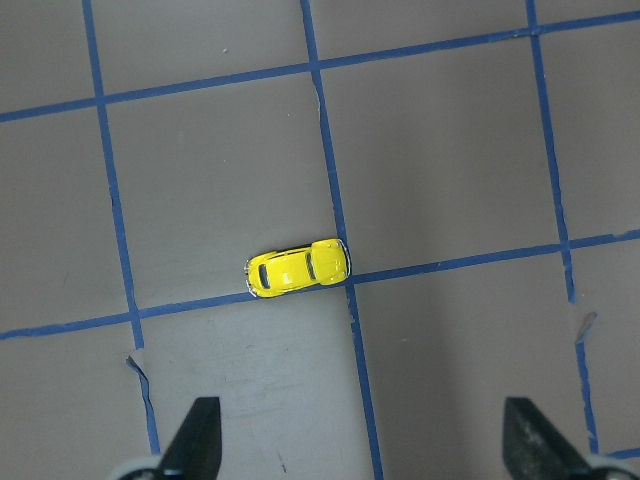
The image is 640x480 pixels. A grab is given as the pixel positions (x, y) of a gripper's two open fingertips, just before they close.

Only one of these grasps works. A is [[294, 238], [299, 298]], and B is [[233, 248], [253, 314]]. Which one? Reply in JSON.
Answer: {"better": "A", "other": "slips"}

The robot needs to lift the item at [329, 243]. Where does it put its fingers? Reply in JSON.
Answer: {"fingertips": [[291, 239], [304, 296]]}

